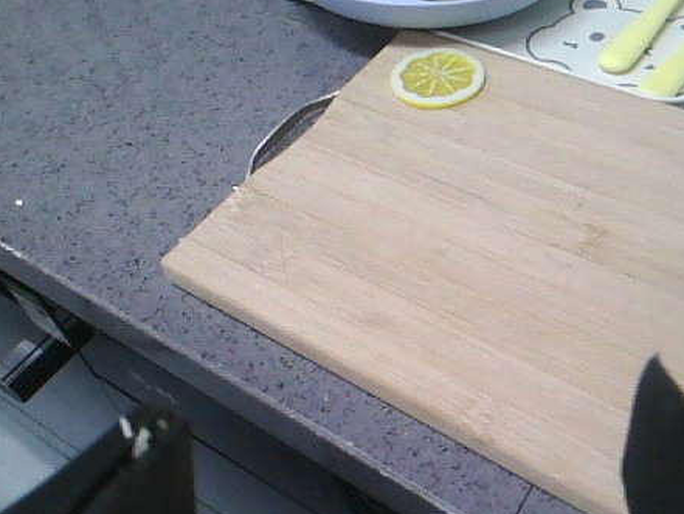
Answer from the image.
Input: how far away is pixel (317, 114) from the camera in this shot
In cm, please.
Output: 48.5
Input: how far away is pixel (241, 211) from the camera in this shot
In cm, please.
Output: 42.0
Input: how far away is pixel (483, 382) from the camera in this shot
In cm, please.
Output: 33.5
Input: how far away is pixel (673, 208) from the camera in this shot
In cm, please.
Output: 38.2
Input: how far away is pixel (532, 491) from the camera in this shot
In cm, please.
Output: 31.7
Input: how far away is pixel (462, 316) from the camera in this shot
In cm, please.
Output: 35.8
